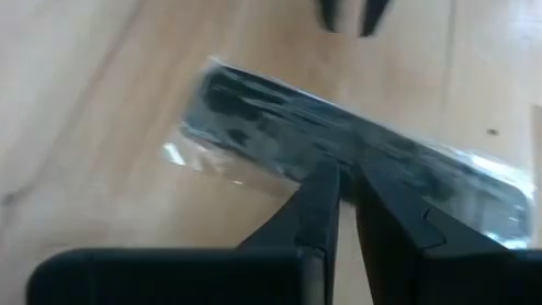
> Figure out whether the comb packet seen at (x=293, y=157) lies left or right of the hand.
left
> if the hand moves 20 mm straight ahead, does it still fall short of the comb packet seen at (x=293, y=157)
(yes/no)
No.
